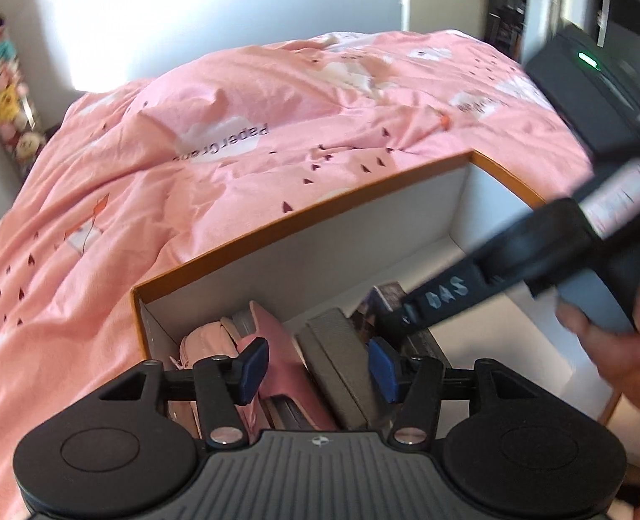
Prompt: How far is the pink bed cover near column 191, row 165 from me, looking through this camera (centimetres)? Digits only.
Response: 44.3

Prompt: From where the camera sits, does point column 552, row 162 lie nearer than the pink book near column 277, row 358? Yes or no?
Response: No

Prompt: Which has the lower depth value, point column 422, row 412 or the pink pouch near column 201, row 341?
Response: point column 422, row 412

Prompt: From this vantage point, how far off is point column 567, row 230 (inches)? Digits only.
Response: 2.8

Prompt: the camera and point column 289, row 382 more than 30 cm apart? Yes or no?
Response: No

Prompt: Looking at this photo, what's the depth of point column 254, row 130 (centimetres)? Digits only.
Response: 49.3

